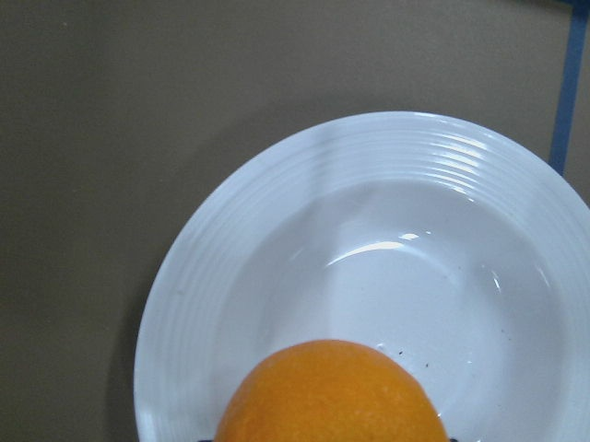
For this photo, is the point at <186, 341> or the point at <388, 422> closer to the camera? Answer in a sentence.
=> That's the point at <388, 422>.
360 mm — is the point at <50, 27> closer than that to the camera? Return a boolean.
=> true
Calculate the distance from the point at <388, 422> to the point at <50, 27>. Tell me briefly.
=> approx 220 mm
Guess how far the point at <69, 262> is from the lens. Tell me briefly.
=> About 201 mm.
